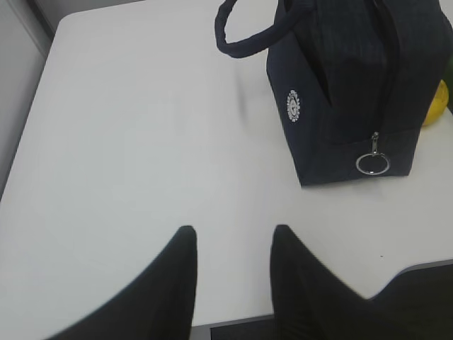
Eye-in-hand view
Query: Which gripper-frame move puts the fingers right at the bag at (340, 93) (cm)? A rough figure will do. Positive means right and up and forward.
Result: 9, 2, 20
